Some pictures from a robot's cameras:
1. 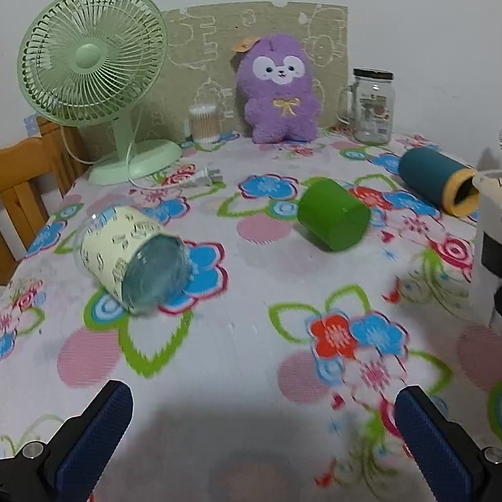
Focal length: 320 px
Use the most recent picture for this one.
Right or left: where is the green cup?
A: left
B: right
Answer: B
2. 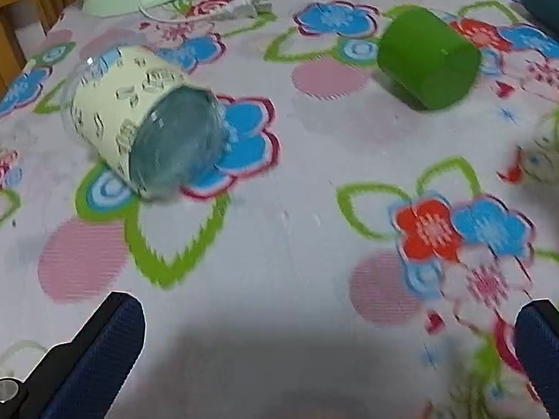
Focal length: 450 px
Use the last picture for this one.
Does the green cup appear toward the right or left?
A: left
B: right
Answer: B
